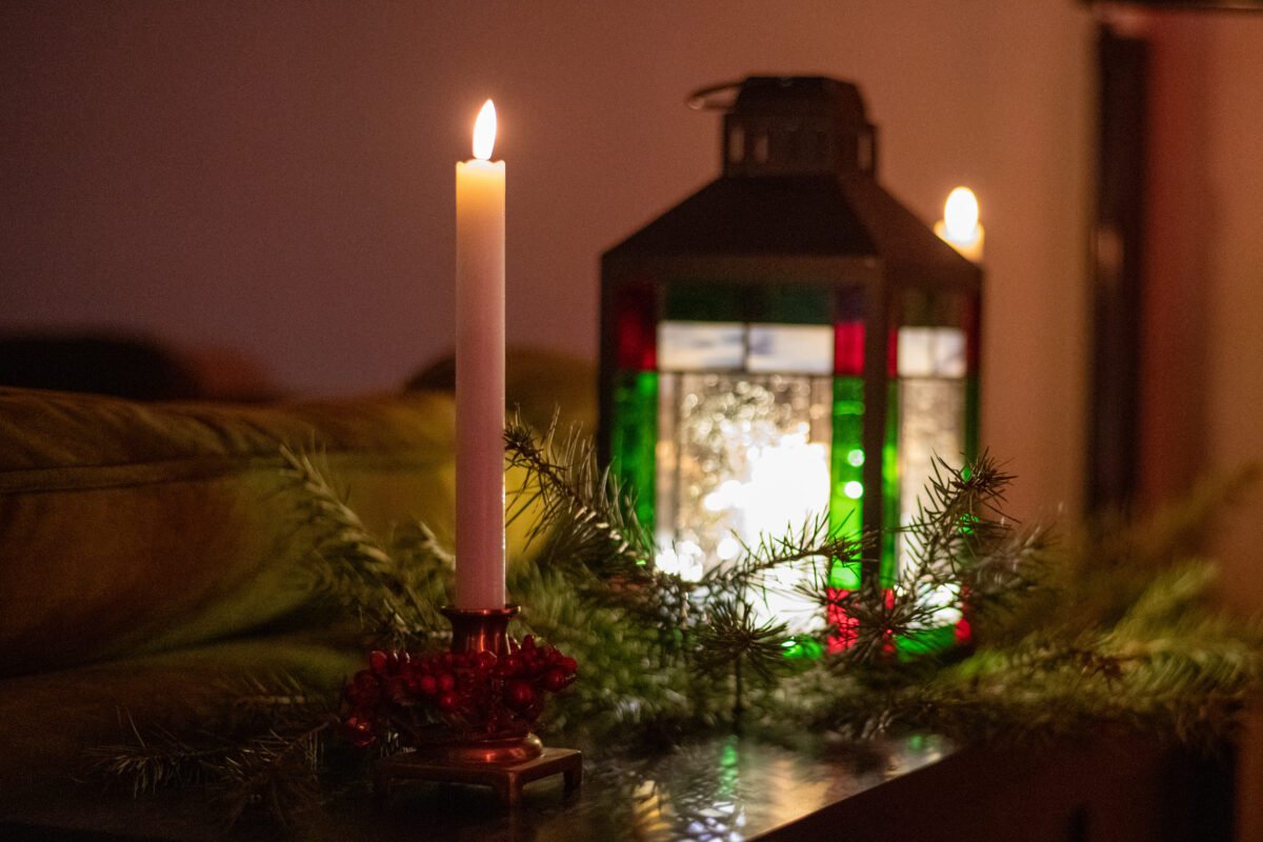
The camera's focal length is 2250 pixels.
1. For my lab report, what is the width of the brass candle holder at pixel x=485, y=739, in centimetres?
8.7 centimetres
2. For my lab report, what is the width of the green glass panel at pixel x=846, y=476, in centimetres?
1.7 centimetres
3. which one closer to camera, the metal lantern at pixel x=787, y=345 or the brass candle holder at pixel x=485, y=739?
the brass candle holder
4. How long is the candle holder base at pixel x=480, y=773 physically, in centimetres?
9.0 centimetres
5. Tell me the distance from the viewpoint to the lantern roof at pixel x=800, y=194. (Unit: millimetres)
1263 millimetres
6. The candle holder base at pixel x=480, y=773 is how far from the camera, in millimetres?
986 millimetres
